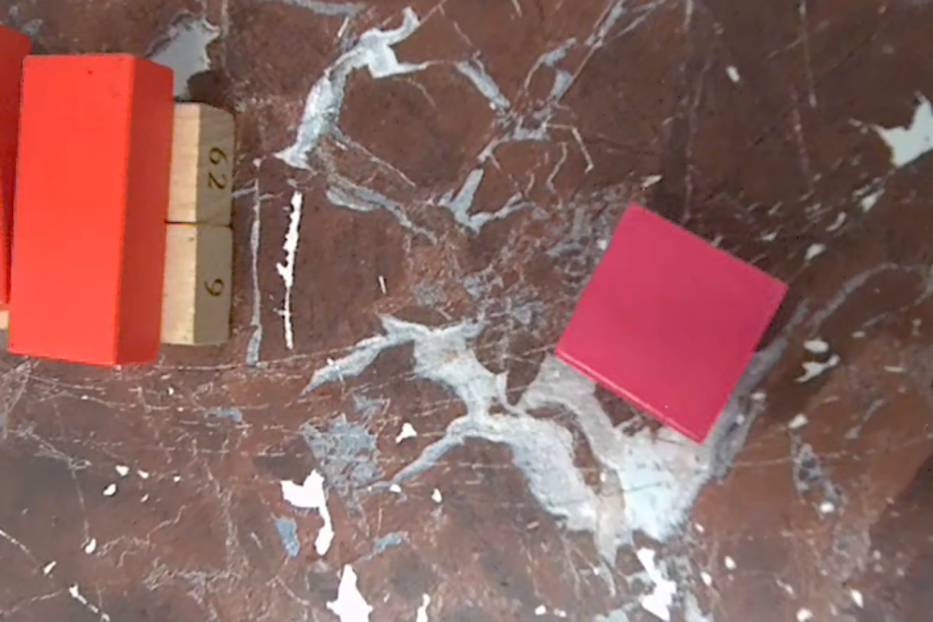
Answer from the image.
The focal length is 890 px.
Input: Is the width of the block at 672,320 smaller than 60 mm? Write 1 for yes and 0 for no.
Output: 1
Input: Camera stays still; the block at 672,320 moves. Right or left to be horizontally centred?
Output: left
